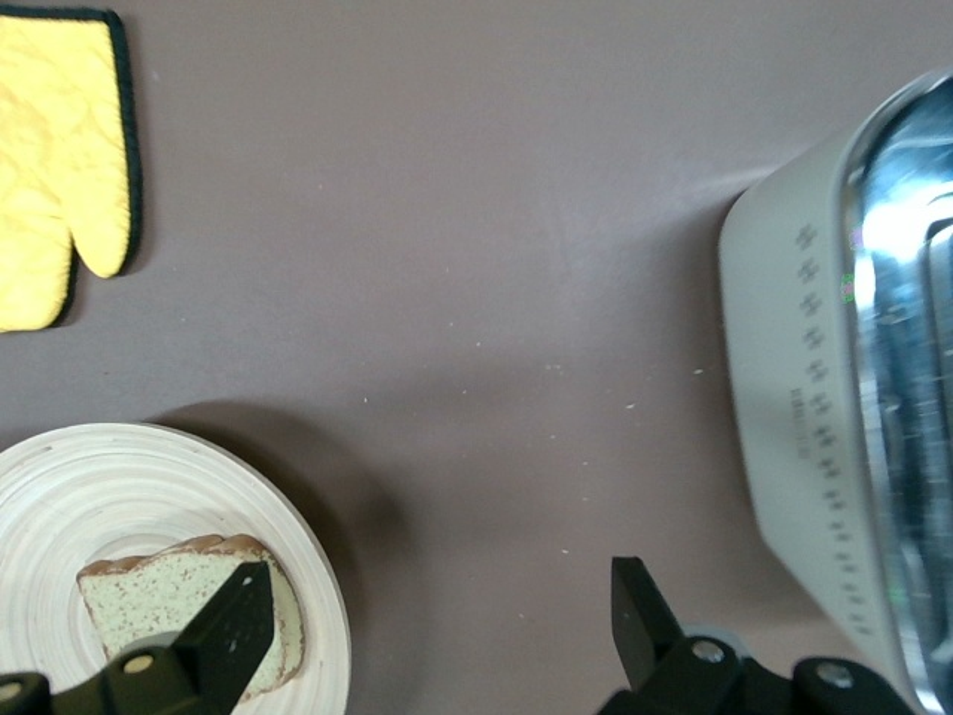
Q1. Should someone behind the camera, looking the same way, grab the plate at x=91, y=492 with their right or left hand if they want to reach across their body?
A1. right

Q2. If you covered the half of the photo that doesn't show the part of the plate at x=91, y=492, which half would stay visible, right or left?
A2. left

